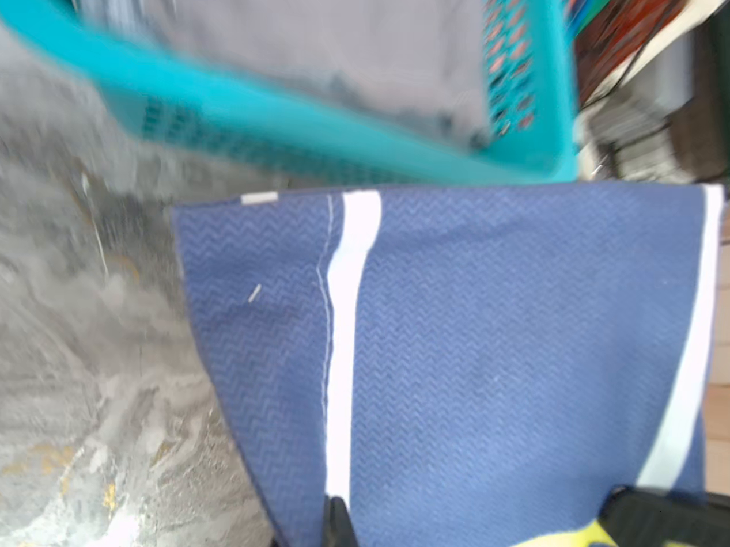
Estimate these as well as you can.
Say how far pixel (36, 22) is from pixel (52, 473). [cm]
roughly 16.7 cm
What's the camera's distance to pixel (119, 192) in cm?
roughly 18.7 cm
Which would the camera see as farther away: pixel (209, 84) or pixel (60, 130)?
pixel (60, 130)
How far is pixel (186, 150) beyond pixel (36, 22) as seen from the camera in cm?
roughly 11.6 cm
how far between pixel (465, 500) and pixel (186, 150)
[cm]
roughly 20.3 cm
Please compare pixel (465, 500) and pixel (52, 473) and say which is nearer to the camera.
pixel (465, 500)
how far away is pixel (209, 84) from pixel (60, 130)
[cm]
roughly 11.9 cm
